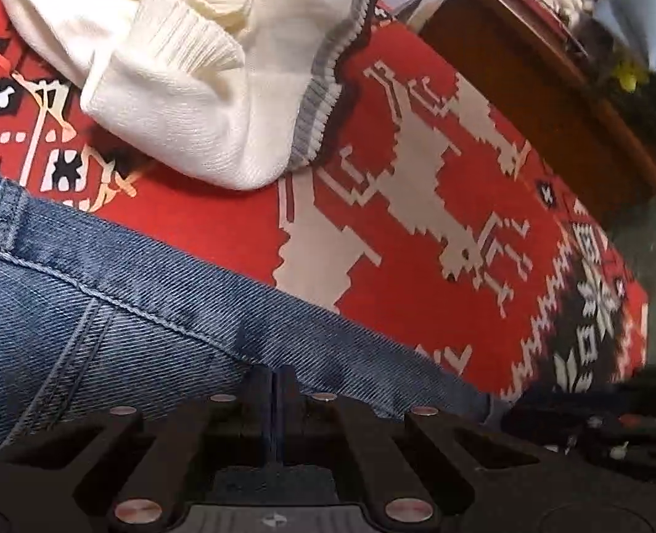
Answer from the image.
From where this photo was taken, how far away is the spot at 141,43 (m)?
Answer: approximately 0.137 meters
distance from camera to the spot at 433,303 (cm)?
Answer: approximately 22.9 centimeters
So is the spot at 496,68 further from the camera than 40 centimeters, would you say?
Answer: yes
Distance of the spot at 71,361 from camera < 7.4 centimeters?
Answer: no
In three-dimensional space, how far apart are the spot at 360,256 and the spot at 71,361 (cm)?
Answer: approximately 13.7 centimeters
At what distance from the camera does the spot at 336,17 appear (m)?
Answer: approximately 0.224 meters
